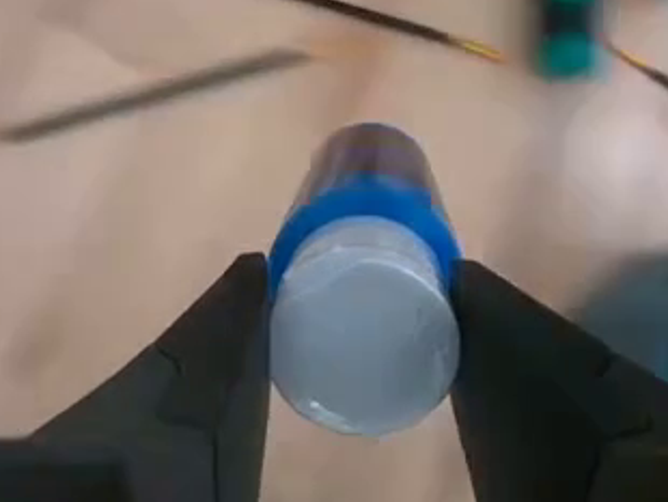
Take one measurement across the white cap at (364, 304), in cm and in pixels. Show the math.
True span ≈ 3.0 cm
Edges: (364, 218), (364, 434)
Span in pixels = 434 - 218 = 216 px
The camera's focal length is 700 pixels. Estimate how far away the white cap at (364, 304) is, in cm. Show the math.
Distance from the camera = focal length × true span / span in pixels = 700 × 3.0 / 216 = 9.7 cm
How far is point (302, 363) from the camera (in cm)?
9.2
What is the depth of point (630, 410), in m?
0.063
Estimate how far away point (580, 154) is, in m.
0.409
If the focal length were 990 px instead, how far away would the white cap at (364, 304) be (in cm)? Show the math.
Distance from the camera = focal length × true span / span in pixels = 990 × 3.0 / 216 = 13.8 cm
